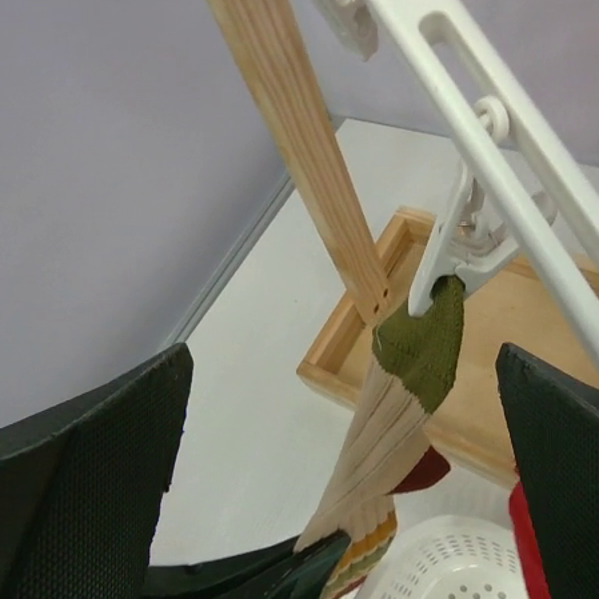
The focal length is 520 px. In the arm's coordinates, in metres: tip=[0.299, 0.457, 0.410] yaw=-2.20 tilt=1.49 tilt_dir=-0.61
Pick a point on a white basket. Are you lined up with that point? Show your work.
White basket: pixel (448, 558)
Where the gripper would land if it went straight down: (410, 469)
Offset right in the image ≈ -0.008 m (as if seen from straight overhead; perspective puts the point's pixel right of the landing spot)
Offset up in the image ≈ -0.006 m
Image right, in the arm's axes = (cos(yaw), sin(yaw)) = (cos(-2.20), sin(-2.20)) = (-0.589, -0.808)
Image up, in the arm's axes = (-sin(yaw), cos(yaw)) = (0.808, -0.589)
Move = offset right · image right + offset up · image up = -0.008 · (-0.589, -0.808) + (-0.006) · (0.808, -0.589) = (0.000, 0.010) m
Goal = tip + move = (0.299, 0.457) + (0.000, 0.010) = (0.299, 0.467) m
Distance to move = √(0.000² + 0.010²) = 0.010 m
Lined up (within 0.02 m)? 0.010 < 0.02, so yes
